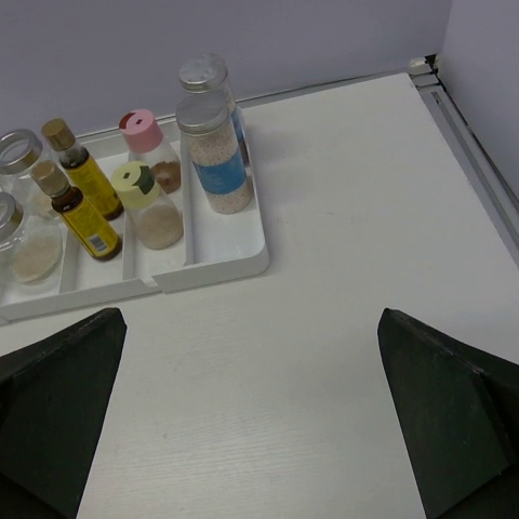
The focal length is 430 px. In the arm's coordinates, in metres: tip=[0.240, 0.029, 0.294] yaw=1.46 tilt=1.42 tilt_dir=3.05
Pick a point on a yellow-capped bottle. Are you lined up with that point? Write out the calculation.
Yellow-capped bottle: pixel (136, 180)
Where the gripper would land if lowered vertically: (304, 448)
Error right in the image ≈ -0.160 m
Error up in the image ≈ 0.264 m
Image right, in the arm's axes = (cos(yaw), sin(yaw)) = (cos(1.46), sin(1.46)) = (0.111, 0.994)
Image up, in the arm's axes = (-sin(yaw), cos(yaw)) = (-0.994, 0.111)
Move = error right × image right + error up × image up = -0.160 × (0.111, 0.994) + 0.264 × (-0.994, 0.111) = (-0.280, -0.130) m
Target = tip + move = (0.240, 0.029) + (-0.280, -0.130) = (-0.040, -0.101) m
Distance to move = √((-0.280)² + (-0.130)²) = 0.309 m
Lined up (within 0.02 m)? 0.309 ≥ 0.02, so no
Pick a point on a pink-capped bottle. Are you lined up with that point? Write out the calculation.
Pink-capped bottle: pixel (140, 132)
Where the gripper would land if lowered vertically: (304, 448)
Error right in the image ≈ -0.168 m
Error up in the image ≈ 0.344 m
Image right, in the arm's axes = (cos(yaw), sin(yaw)) = (cos(1.46), sin(1.46)) = (0.111, 0.994)
Image up, in the arm's axes = (-sin(yaw), cos(yaw)) = (-0.994, 0.111)
Move = error right × image right + error up × image up = -0.168 × (0.111, 0.994) + 0.344 × (-0.994, 0.111) = (-0.361, -0.129) m
Target = tip + move = (0.240, 0.029) + (-0.361, -0.129) = (-0.121, -0.100) m
Distance to move = √((-0.361)² + (-0.129)²) = 0.383 m
Lined up (within 0.02 m)? 0.383 ≥ 0.02, so no
